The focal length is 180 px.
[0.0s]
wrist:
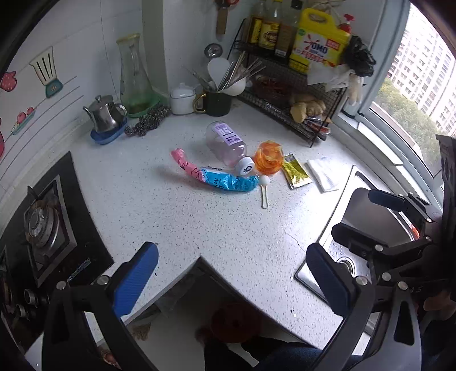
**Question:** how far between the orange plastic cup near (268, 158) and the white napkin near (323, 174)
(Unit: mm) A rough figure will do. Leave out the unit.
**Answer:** 174

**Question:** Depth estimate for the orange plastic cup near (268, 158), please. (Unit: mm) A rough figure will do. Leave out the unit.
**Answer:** 348

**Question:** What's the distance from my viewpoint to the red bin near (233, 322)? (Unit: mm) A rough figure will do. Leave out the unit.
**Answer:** 783

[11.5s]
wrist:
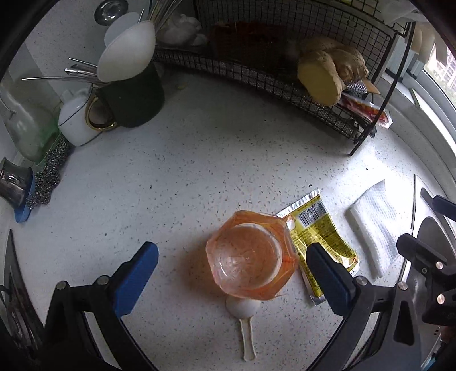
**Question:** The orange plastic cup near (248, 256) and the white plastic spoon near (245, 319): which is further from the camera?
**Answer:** white plastic spoon

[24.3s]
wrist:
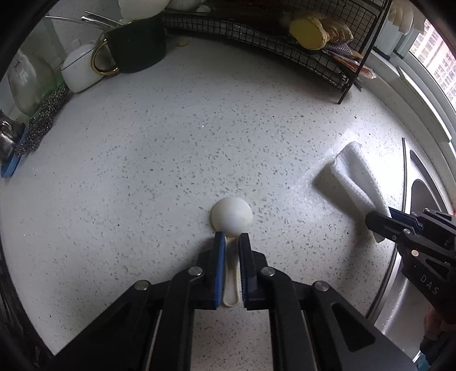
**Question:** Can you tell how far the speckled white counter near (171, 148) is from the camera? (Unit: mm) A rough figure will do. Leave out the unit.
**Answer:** 146

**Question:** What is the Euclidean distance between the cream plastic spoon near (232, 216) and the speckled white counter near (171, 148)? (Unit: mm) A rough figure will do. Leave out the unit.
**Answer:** 80

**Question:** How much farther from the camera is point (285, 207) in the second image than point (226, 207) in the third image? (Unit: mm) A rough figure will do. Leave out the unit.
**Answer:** 34

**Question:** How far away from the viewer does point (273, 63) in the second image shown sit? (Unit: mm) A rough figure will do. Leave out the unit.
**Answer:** 177

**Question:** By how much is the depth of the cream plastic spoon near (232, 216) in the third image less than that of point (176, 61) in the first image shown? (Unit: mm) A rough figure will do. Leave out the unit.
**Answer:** 269

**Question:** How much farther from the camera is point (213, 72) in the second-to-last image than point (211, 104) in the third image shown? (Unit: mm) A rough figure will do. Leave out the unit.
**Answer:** 49

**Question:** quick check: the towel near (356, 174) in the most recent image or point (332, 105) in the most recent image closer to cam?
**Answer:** towel near (356, 174) in the most recent image

